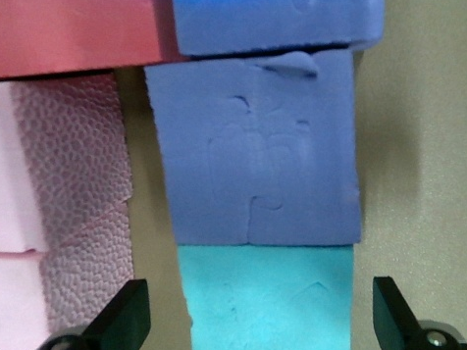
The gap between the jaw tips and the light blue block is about 4 cm.
